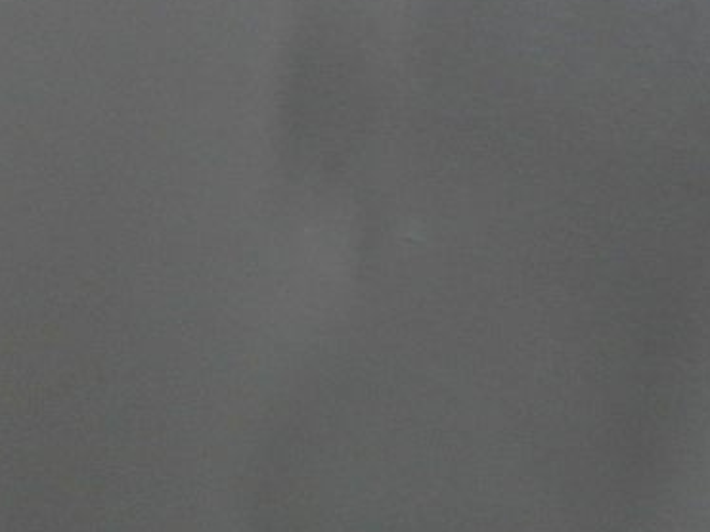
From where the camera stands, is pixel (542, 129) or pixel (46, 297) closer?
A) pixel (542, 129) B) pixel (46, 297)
A
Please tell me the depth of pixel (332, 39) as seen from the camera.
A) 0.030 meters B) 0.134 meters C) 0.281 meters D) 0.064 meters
C
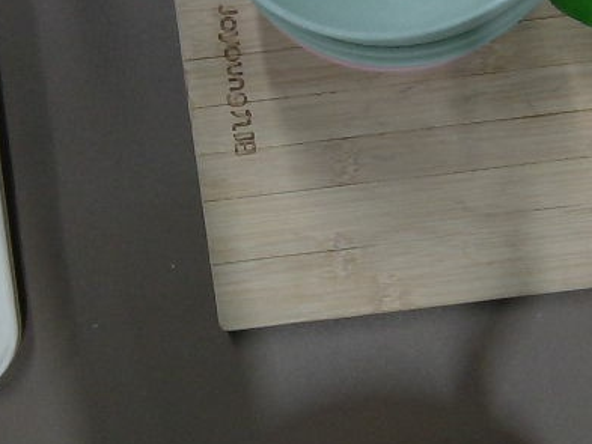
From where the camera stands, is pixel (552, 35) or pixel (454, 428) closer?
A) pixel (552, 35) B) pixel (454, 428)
A
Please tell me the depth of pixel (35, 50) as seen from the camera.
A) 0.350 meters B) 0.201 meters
A
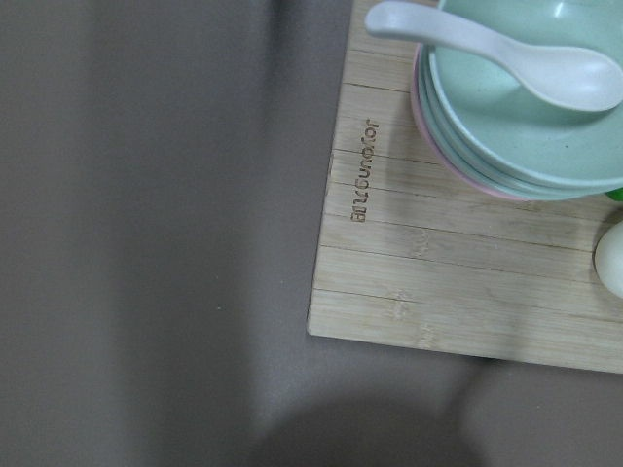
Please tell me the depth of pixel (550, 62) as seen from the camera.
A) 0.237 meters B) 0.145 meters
A
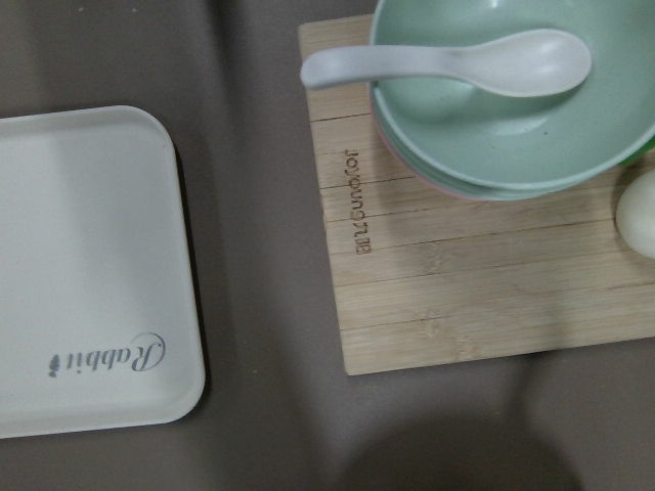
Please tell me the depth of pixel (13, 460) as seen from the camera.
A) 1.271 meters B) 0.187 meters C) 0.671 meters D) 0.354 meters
D
